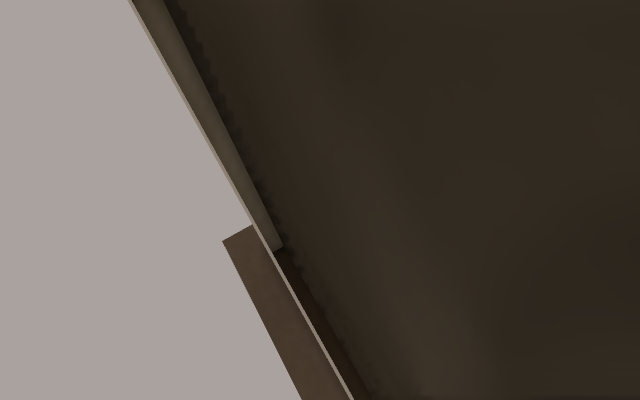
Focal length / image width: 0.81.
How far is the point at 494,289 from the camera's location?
0.766 ft

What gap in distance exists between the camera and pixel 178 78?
5.023ft

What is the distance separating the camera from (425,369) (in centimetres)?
52.1

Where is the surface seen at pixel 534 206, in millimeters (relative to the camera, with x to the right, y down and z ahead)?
(68, 2, 164)

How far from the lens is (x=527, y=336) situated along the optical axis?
0.742 ft

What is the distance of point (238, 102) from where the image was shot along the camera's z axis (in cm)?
88.6

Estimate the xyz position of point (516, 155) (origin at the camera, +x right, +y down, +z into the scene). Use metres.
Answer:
(0.060, -0.014, 0.159)

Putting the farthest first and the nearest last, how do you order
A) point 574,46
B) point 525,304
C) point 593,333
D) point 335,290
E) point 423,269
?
point 335,290 → point 423,269 → point 525,304 → point 593,333 → point 574,46

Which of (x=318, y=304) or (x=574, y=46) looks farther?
(x=318, y=304)

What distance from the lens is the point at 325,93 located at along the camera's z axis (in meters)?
0.329

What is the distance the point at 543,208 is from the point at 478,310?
12.3cm

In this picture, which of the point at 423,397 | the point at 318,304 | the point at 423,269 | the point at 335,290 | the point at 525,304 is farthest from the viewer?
the point at 318,304

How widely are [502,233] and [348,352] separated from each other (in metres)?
1.844

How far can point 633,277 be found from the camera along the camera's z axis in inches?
5.38

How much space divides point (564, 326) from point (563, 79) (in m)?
0.104

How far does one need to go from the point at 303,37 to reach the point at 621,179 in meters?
0.224

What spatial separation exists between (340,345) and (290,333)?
22.7cm

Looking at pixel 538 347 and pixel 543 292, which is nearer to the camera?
pixel 543 292

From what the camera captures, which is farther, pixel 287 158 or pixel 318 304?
pixel 318 304

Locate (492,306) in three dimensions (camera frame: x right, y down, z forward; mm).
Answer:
(82, 51, 247)

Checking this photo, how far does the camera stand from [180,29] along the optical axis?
1.300 m

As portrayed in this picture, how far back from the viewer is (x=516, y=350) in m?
0.248

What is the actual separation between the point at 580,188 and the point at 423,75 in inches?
2.89
